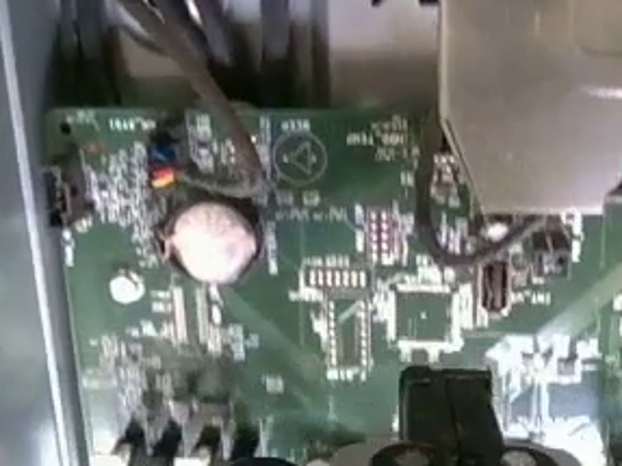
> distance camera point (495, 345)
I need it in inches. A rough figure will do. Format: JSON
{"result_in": 8}
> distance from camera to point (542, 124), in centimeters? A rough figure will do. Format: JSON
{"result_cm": 10}
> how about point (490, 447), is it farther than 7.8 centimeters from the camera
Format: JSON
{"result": true}
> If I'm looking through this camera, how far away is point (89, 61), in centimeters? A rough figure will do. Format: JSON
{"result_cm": 21}
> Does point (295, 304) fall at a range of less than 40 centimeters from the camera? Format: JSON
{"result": true}
